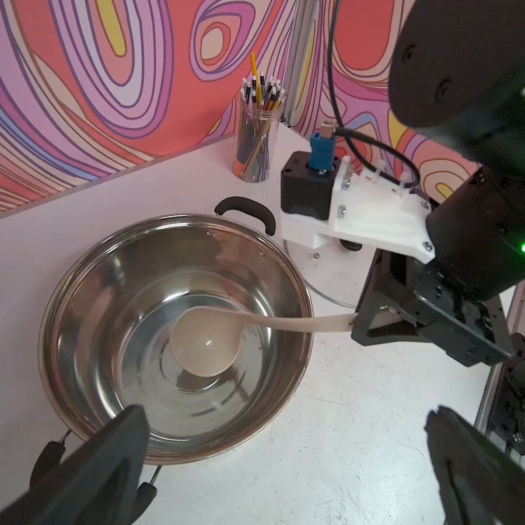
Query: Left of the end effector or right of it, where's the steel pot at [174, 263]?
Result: left
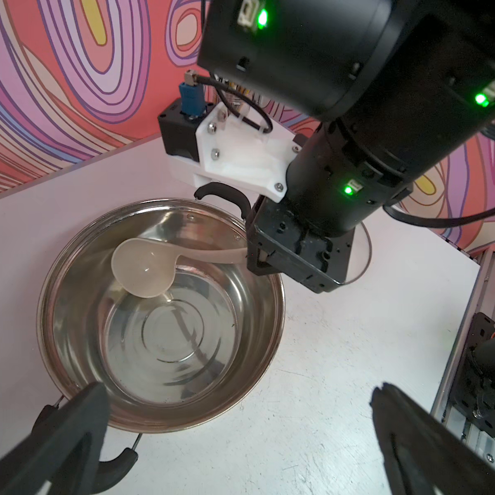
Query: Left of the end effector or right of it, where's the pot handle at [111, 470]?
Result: left
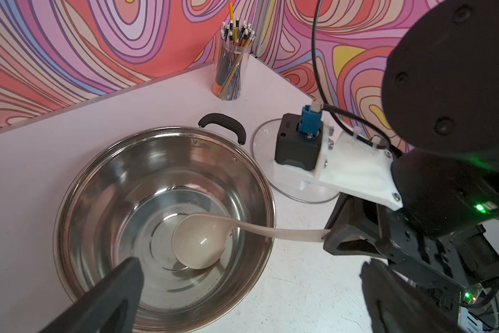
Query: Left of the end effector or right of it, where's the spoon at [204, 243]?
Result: left
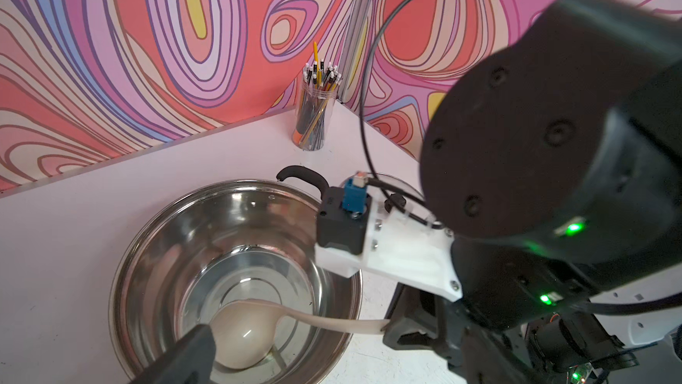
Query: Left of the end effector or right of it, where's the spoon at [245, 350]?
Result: left
